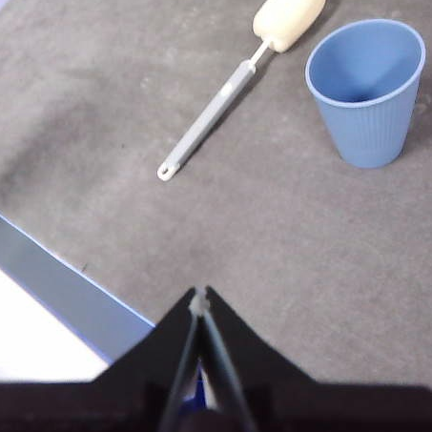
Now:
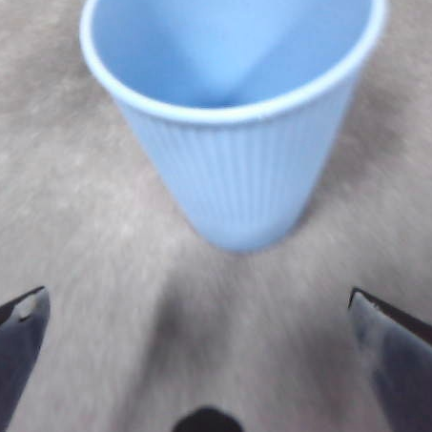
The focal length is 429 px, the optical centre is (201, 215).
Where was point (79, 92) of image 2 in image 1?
[288, 82]
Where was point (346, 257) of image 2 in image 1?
[419, 175]
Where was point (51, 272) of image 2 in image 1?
[268, 170]
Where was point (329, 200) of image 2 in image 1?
[418, 147]
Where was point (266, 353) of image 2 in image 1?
[367, 212]
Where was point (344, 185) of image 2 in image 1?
[429, 139]
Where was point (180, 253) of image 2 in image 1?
[332, 166]
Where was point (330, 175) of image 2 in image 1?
[422, 134]
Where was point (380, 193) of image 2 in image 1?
out of view
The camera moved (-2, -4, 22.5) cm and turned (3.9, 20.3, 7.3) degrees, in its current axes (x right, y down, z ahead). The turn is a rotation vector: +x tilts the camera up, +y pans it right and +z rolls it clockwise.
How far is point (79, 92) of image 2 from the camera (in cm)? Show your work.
In image 1: (288, 82)
Lens distortion: small
Without the rotation = (288, 82) rotated by (-3.9, -20.3, -7.3) degrees = (119, 114)
Parallax in x = 119 - 79 = 40 px
Pixels from centre = 119 - 201 = -82 px
Depth = (focal length * move right - pixels from centre * move ahead) / parallax = (429 * (-2) - (-82) * 22.5) / 40 = (-858 - (-1845)) / 40 = 987 / 40 = 24.7 cm
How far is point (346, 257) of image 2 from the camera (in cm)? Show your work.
In image 1: (419, 175)
Lens distortion: small
Without the rotation = (419, 175) rotated by (-3.9, -20.3, -7.3) degrees = (246, 192)
Parallax in x = 246 - 346 = -100 px
Pixels from centre = 246 - 201 = 45 px
Depth = (focal length * move right - pixels from centre * move ahead) / parallax = (429 * (-2) - 45 * 22.5) / (-100) = (-858 - 1012.5) / (-100) = -1870.5 / (-100) = 18.7 cm
